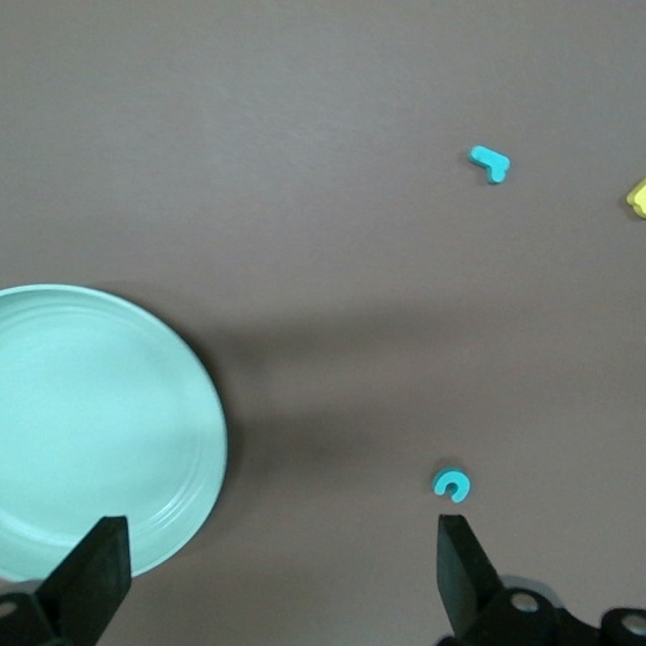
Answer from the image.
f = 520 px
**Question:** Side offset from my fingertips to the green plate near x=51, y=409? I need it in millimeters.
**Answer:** 160 millimeters left.

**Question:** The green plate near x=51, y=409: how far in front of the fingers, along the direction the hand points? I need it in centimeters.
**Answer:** About 16.8 centimeters.

